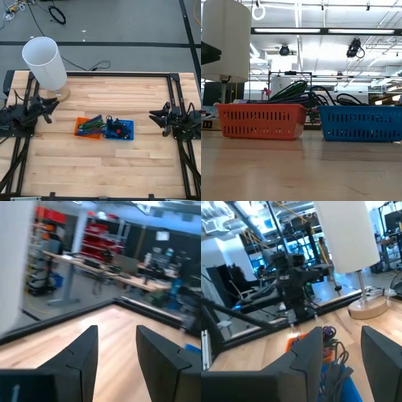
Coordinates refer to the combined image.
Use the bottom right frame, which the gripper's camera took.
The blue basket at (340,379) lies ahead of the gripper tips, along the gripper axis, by 12.0 cm.
